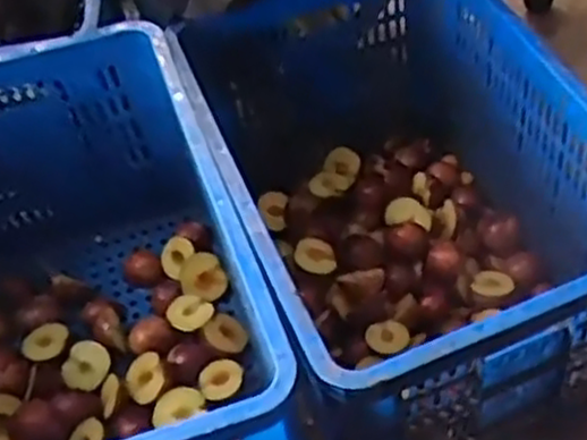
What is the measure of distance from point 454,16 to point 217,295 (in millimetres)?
476

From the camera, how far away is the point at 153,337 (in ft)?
3.412

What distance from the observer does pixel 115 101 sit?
3.435 feet

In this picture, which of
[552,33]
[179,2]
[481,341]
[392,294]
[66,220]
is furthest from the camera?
[552,33]

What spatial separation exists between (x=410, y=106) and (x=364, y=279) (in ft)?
1.045

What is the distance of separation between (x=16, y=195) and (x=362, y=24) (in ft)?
1.668

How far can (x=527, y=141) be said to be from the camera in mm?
976

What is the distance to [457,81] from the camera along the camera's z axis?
1.169 m

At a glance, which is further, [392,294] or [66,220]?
[66,220]

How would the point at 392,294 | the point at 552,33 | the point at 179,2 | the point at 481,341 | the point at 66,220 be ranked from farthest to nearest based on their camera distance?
the point at 552,33 → the point at 66,220 → the point at 392,294 → the point at 179,2 → the point at 481,341

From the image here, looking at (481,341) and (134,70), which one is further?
(134,70)

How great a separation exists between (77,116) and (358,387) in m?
0.586

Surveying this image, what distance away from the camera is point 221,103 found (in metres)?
1.146

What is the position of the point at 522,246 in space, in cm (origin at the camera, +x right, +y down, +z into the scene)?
(30.0, 3.4, 104.7)

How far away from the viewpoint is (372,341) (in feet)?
3.178

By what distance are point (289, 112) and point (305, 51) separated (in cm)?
9.7

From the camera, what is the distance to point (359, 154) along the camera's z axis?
1225mm

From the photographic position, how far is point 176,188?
1.168m

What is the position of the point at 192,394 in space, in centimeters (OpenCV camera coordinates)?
(-11.5, 20.3, 96.2)

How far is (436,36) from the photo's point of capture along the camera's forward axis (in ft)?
3.643

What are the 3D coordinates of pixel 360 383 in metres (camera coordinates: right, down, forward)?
(0.054, 0.131, 0.645)

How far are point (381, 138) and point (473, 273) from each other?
288mm

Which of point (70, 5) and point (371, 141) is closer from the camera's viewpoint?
point (70, 5)
